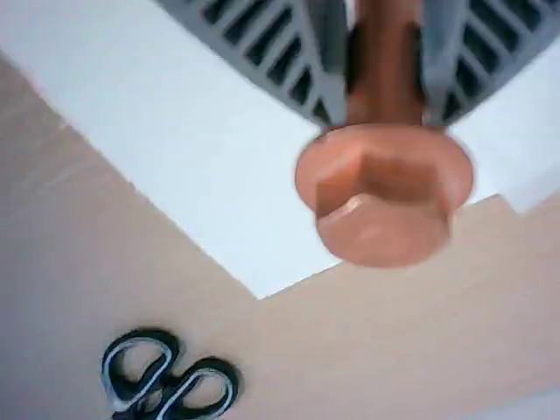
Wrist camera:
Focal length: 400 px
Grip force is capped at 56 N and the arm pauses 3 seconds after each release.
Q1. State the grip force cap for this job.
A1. 56 N

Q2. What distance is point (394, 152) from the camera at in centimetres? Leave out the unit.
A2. 7

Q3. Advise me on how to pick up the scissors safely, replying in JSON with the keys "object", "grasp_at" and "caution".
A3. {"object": "scissors", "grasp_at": "the looped handles", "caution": "keep the blades closed and pointed away from people"}

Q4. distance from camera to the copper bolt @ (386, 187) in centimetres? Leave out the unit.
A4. 7

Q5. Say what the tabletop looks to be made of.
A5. Light wood or wood laminate

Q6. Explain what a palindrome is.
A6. A palindrome is a word or phrase that reads the same forwards and backwards, such as "level".

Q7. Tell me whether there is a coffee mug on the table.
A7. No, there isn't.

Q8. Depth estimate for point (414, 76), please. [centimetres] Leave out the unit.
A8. 8

